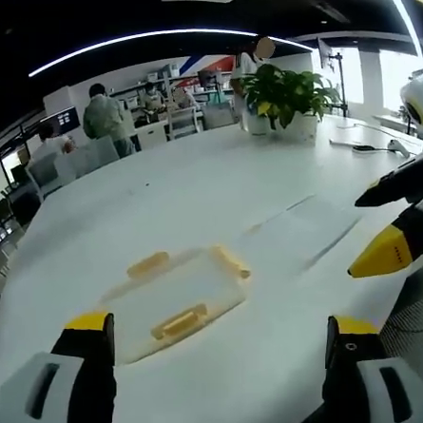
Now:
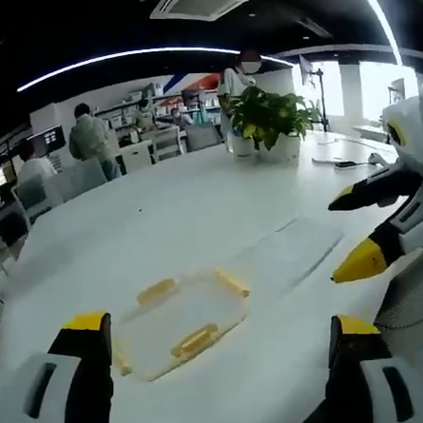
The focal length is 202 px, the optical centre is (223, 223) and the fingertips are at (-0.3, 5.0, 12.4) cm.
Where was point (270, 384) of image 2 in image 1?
[262, 379]
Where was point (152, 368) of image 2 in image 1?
[133, 349]
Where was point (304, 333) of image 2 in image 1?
[308, 324]
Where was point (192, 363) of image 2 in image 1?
[178, 347]
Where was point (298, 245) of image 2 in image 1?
[311, 225]
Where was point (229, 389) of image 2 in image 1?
[214, 380]
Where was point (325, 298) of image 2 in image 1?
[336, 287]
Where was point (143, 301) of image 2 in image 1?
[133, 275]
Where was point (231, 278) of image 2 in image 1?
[230, 255]
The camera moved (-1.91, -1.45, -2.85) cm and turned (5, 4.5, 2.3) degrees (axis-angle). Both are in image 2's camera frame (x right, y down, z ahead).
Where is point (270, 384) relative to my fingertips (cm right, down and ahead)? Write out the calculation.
In image 1: (262, 379)
Lens distortion: too large to triangulate
Depth ≈ 15.3 cm
Right of the camera ≈ 4.8 cm
Down from the camera ≈ 16.5 cm
Offset = (right, down, depth) - fingertips = (4.8, 16.5, 15.3) - (-0.3, 5.0, 12.4) = (5.1, 11.5, 2.9) cm
Between the fingers? no
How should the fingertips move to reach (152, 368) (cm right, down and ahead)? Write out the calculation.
In image 1: (133, 349)
Lens distortion: large, but it mostly cancels out here
With the camera's turn undone = (133, 349) rotated by (-5, -4.5, -2.3) degrees = (113, 385)
Shift in x = 113 - 152 = -39 px
Pixels from centre = 113 - 223 = -110 px
Depth = (focal length · move right - pixels from centre · move ahead) / shift = (202 · (-1.91) - (-110) · (-2.85)) / (-39) = (-385.82 - 313.5) / (-39) = -699.32 / (-39) = 17.9 cm
Right of the camera ≈ -8.3 cm
Down from the camera ≈ 16.9 cm
Offset = (right, down, depth) - fingertips = (-8.3, 16.9, 17.9) - (-0.3, 5.0, 12.4) = (-8.0, 11.9, 5.5) cm
Between the fingers? no
